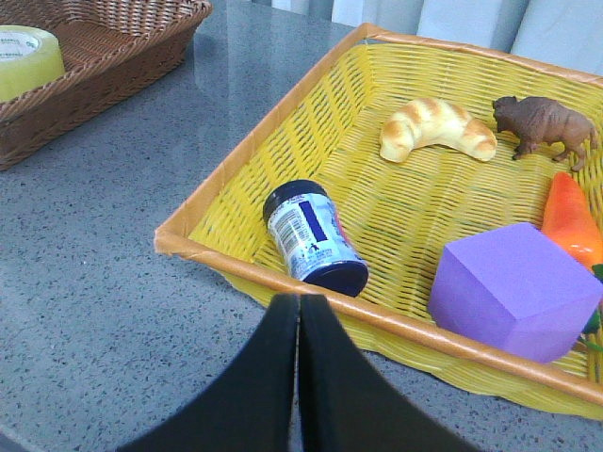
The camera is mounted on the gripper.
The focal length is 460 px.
Operator: Looking at this photo, what's the depth of the white-blue label located at (313,237), in inches? Digits only.
Robot: 10.5
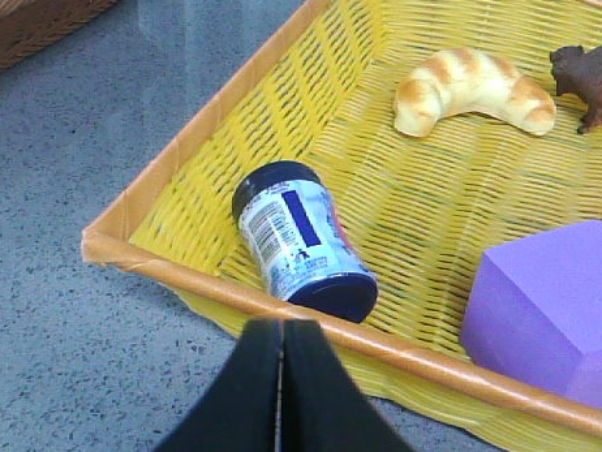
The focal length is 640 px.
Operator: Looking at this photo, what's the depth of the dark jar located at (301,241), in inches? Digits only.
Robot: 10.5
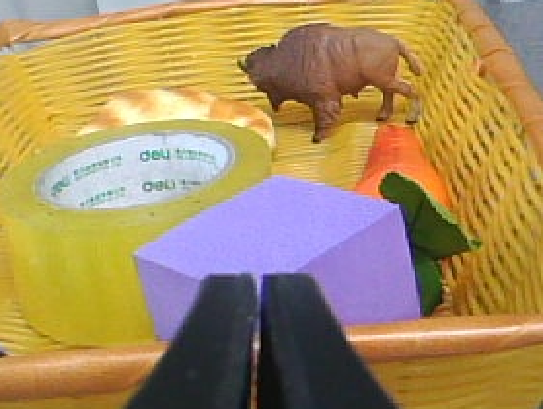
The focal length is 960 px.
Operator: Looking at this photo, what's the depth of the purple block located at (275,252), in inches? Digits only.
Robot: 10.4
